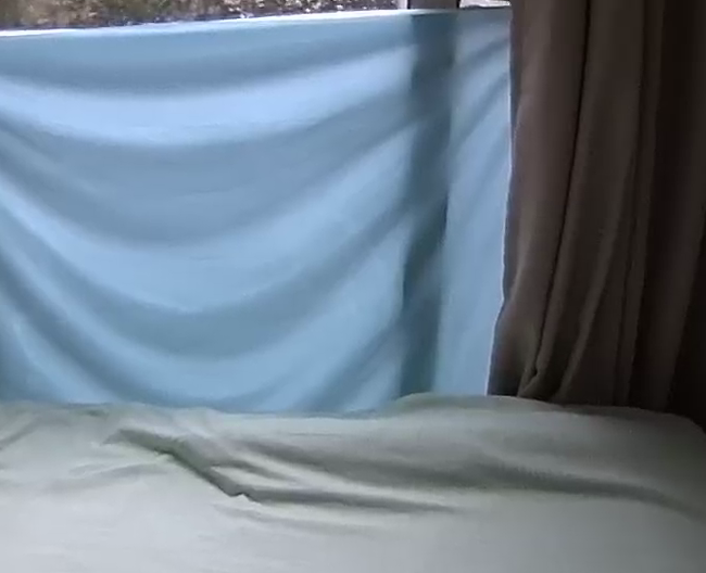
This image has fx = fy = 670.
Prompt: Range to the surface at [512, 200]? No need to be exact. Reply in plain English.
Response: Estimated at 953 millimetres.

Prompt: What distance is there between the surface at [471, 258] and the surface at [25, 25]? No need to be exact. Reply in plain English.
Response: That's roughly 907 millimetres.

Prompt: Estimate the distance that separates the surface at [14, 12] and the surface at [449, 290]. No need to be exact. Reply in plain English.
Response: It comes to 943 millimetres.

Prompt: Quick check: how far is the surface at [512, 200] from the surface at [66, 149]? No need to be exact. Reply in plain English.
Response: That's roughly 751 millimetres.

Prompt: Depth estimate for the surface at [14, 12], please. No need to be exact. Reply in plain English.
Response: About 1032 millimetres from the camera.

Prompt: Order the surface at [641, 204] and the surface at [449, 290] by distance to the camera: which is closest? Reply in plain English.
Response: That would be the surface at [641, 204].

